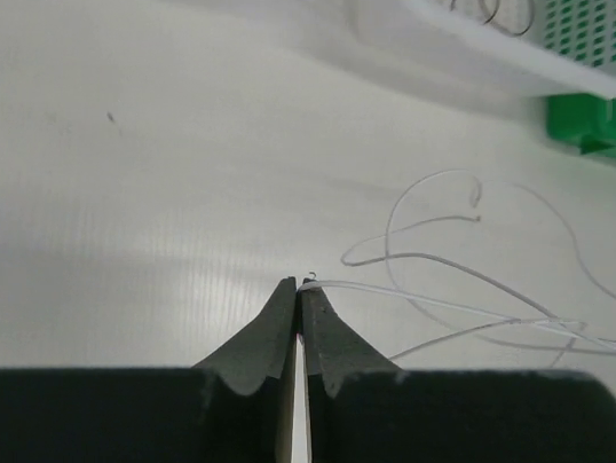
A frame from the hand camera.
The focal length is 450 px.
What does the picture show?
A dark gripper holds a thin, pale, looping cable or string over a light surface, with a white edge and green objects at the upper right.

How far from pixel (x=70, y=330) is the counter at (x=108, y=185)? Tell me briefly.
Somewhere around 9.0 centimeters.

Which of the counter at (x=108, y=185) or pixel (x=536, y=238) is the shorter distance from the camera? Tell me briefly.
the counter at (x=108, y=185)

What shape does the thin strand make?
Loose, curving loops.

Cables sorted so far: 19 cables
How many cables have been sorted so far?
19 cables

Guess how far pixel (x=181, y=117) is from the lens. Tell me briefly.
Close to 29.9 centimeters.

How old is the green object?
Can't tell from the photo.

